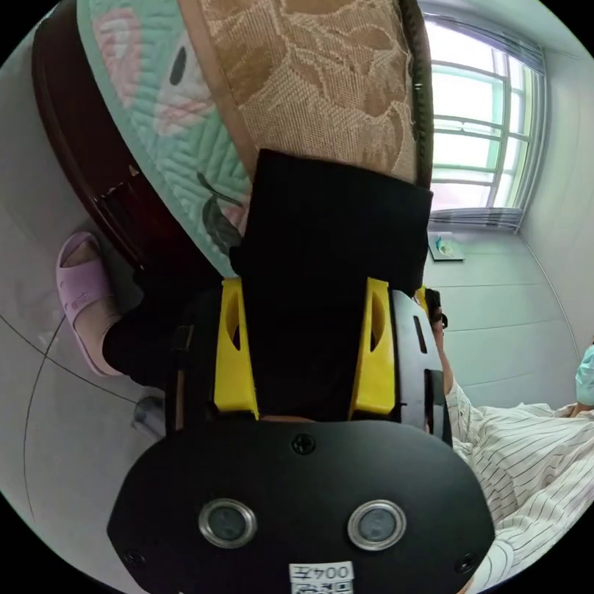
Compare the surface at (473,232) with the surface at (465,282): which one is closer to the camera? the surface at (465,282)
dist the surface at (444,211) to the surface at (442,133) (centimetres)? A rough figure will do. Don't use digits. one hundred twelve centimetres
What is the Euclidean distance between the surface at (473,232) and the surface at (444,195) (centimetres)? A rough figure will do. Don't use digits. eighty-two centimetres
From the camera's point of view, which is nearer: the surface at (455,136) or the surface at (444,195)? the surface at (455,136)
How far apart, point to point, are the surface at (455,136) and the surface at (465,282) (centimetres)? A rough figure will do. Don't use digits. one hundred eighty-nine centimetres
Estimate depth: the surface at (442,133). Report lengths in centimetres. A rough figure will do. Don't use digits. one hundred sixty-four centimetres
